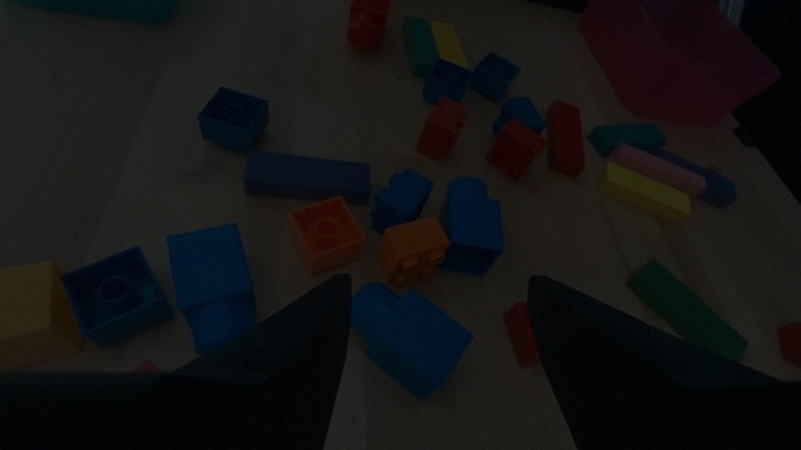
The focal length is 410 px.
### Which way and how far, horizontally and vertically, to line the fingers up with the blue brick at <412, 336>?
left: 6 millimeters / down: 57 millimeters

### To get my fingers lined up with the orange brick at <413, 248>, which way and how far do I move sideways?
left: 5 millimeters

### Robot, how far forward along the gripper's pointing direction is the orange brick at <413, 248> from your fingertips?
102 millimeters

